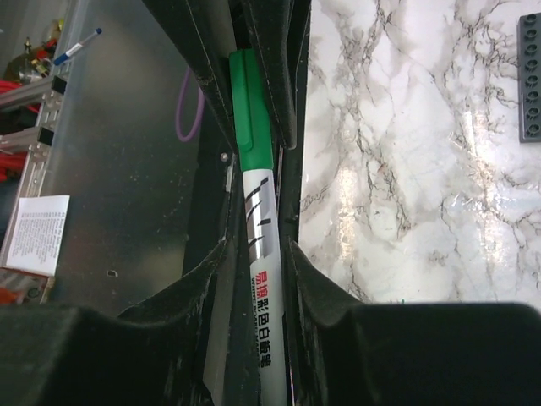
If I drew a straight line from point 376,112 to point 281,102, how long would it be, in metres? The straight-line distance between point 376,112 and point 281,102 is 0.295 meters.
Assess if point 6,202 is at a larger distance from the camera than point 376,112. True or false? true
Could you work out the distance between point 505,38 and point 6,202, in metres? Between point 505,38 and point 6,202, the distance is 0.999 meters.
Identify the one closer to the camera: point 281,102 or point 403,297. Looking at point 281,102 and point 403,297, what sits nearer the lens is point 281,102.
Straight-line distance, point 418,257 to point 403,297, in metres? A straight line from point 418,257 to point 403,297 would be 0.040 meters long.
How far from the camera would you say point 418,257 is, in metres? The camera sees point 418,257 at a depth of 0.315 meters.
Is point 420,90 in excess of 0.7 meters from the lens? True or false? false
